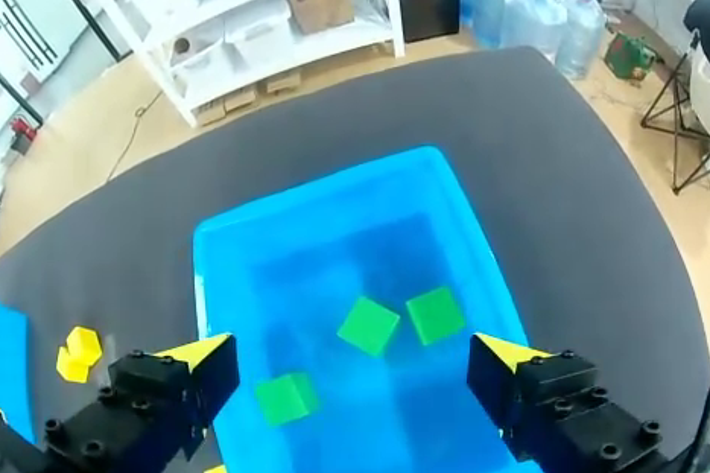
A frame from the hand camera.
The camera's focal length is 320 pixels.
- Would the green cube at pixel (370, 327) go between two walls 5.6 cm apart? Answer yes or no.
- yes
